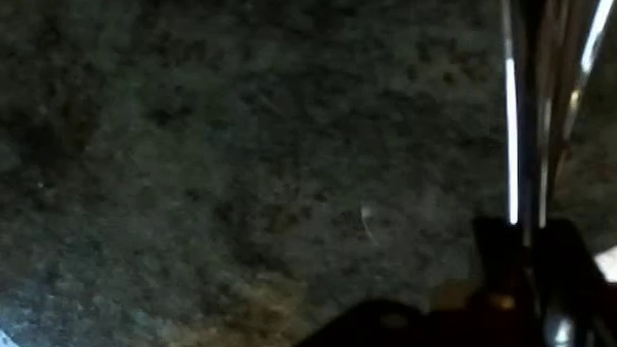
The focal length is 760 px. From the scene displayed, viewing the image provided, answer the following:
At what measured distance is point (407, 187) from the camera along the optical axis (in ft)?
0.816

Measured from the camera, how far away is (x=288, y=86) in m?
0.238

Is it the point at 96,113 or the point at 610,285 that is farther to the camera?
the point at 96,113

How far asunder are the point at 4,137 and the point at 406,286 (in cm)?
13.9

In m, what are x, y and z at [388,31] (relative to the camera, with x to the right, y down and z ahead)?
(0.025, -0.043, 0.231)

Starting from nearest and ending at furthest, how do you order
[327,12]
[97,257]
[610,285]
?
[610,285] → [327,12] → [97,257]

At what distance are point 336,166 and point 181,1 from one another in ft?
0.228

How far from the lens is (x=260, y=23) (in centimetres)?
23.2

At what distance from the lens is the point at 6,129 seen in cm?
24.6

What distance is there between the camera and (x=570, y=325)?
0.444 feet

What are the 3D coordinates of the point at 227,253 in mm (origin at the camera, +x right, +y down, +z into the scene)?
(-27, 27, 258)

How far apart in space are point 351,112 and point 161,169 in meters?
0.064

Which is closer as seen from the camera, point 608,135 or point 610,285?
point 610,285

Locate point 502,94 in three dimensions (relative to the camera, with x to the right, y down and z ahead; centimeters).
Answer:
(6.2, -2.5, 23.8)

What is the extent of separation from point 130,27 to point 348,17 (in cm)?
6.5

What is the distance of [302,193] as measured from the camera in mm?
250

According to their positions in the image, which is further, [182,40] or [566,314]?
[182,40]

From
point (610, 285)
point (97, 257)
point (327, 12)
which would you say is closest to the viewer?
point (610, 285)

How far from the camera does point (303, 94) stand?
23.9 cm

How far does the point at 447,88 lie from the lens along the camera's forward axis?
0.778 feet

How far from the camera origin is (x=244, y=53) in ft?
0.771

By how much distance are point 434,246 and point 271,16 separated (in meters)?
0.094
